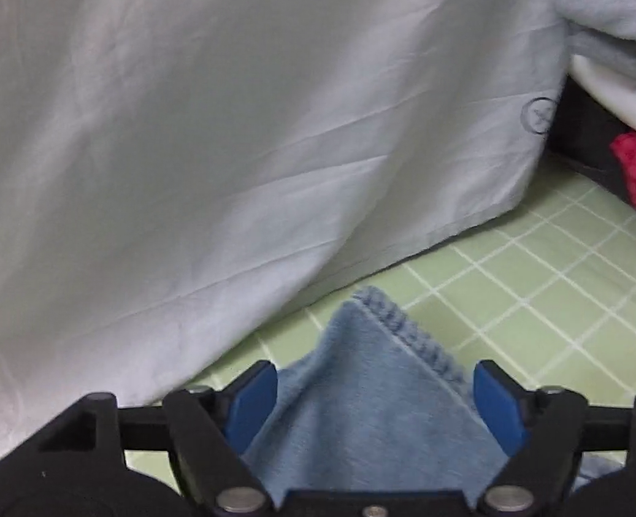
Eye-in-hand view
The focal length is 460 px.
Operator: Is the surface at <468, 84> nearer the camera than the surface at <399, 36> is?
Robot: no
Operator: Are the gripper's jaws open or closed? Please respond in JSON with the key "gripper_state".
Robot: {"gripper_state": "open"}
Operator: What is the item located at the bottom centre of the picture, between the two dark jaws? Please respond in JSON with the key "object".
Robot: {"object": "piece of blue fabric"}
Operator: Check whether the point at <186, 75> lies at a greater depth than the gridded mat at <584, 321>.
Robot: no
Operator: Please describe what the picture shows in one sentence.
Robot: The picture shows a black gripper with blue pads positioned around a piece of blue fabric, with a large pale cloth hanging behind it above a light green surface marked with a white grid, and further fabric items at the upper right.
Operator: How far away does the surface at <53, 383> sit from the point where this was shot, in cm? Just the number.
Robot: 26.5
